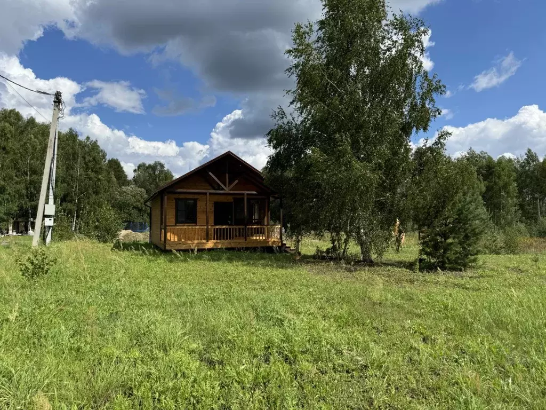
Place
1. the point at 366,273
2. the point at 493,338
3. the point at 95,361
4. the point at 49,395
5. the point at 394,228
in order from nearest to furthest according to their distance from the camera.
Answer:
1. the point at 49,395
2. the point at 95,361
3. the point at 493,338
4. the point at 366,273
5. the point at 394,228

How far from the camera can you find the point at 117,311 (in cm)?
495

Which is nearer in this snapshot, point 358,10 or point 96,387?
point 96,387

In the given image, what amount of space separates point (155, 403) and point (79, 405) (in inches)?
24.8

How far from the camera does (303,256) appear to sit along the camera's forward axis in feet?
48.4

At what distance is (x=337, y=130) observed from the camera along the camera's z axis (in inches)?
469

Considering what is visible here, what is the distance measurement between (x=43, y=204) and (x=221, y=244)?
7469 millimetres

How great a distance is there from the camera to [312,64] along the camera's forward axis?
11750 millimetres

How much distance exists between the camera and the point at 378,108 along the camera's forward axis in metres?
11.4

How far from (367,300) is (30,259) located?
23.5ft

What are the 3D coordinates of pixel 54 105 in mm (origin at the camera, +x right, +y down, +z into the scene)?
(-9245, -4188, 13672)

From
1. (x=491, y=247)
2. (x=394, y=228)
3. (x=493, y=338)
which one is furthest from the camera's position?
(x=491, y=247)

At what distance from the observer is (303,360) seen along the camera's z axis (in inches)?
141

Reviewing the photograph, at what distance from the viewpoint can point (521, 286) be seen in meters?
7.62

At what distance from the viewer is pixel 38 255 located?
25.5ft

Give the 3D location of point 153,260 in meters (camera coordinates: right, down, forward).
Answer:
(-4.21, 1.95, 11.41)

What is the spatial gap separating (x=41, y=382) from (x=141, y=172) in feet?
241

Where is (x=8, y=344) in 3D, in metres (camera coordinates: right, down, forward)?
(-2.97, 1.57, 3.62)

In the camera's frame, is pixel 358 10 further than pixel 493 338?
Yes

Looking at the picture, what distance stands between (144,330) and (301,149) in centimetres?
1101

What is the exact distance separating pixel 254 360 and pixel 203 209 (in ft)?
45.0

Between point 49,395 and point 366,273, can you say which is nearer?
point 49,395

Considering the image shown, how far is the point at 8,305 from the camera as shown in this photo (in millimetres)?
4820
